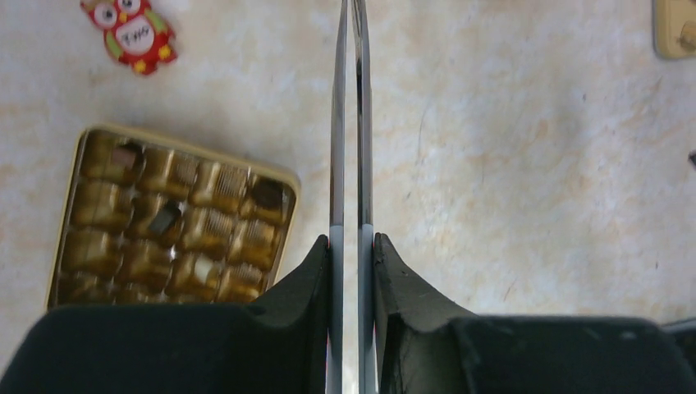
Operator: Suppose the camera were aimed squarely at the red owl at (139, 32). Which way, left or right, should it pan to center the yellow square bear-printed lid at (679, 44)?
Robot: Right
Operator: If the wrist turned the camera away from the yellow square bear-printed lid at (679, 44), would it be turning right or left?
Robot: Left
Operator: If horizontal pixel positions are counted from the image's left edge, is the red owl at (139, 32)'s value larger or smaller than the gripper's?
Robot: Smaller
